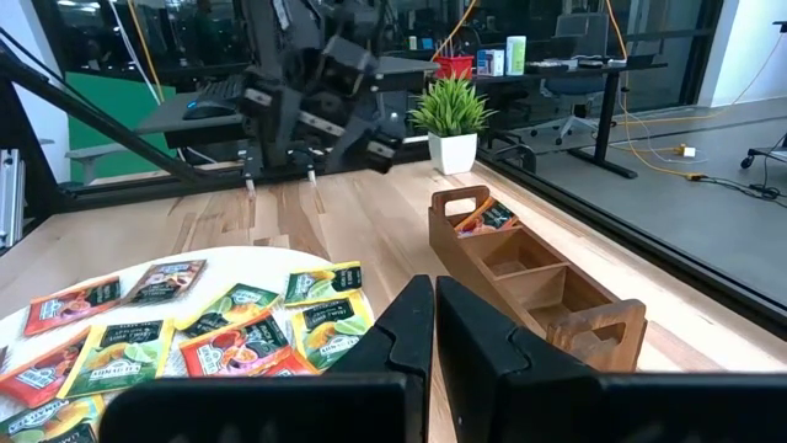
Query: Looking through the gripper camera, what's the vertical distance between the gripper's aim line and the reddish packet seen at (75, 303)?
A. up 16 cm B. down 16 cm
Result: B
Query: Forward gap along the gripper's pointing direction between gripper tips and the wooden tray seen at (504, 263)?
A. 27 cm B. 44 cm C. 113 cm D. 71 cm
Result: A
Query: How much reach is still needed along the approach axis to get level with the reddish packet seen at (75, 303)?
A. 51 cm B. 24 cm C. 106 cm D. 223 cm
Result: B
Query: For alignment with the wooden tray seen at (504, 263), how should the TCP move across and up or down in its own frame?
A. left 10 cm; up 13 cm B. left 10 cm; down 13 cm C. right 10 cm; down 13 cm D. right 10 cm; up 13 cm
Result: C
